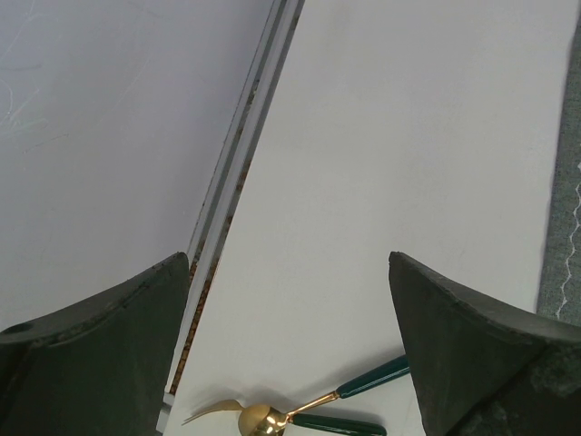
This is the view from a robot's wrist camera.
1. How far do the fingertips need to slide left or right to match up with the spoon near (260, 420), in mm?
left by 28 mm
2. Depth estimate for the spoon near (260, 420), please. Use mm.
331 mm
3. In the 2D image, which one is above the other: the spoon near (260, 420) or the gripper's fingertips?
the gripper's fingertips
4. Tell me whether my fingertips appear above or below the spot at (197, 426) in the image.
above
